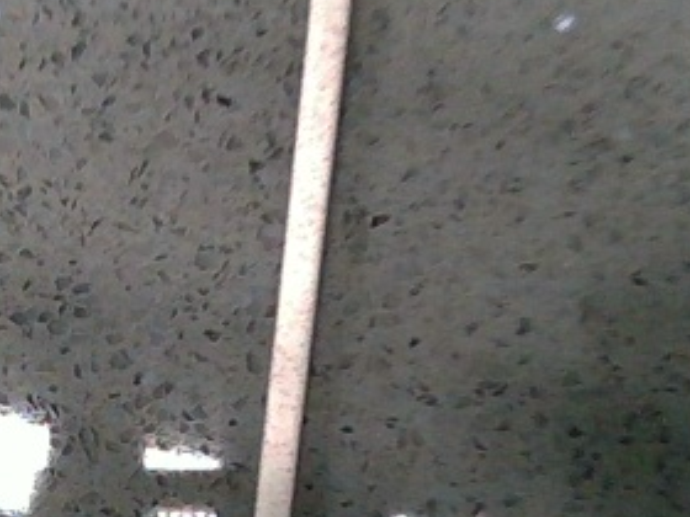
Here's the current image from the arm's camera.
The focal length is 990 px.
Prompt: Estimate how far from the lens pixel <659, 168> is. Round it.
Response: Approximately 0.17 m

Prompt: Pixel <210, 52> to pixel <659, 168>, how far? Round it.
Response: Approximately 0.08 m

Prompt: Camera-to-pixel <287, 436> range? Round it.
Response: Approximately 0.16 m

